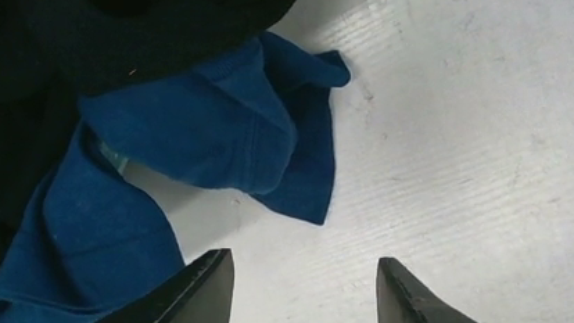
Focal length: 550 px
does the gripper need to shift left to line up with the blue shirt @ (198, 131)
A: Yes B: No
-> A
I'd like the distance from the camera to the blue shirt @ (198, 131).
A: 221 millimetres B: 103 millimetres C: 151 millimetres D: 71 millimetres
-> A
